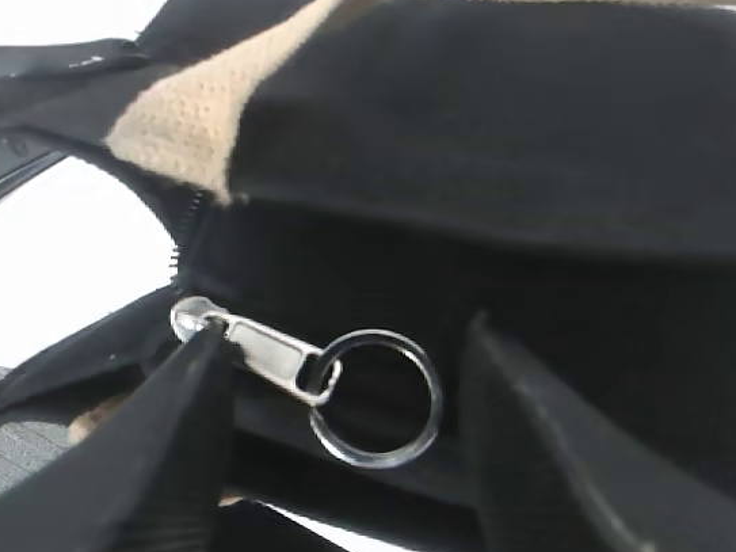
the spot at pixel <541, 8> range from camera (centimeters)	19.8
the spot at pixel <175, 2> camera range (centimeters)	20.1
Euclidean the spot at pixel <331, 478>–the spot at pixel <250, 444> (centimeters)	1.7
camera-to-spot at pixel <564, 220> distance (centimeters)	12.0
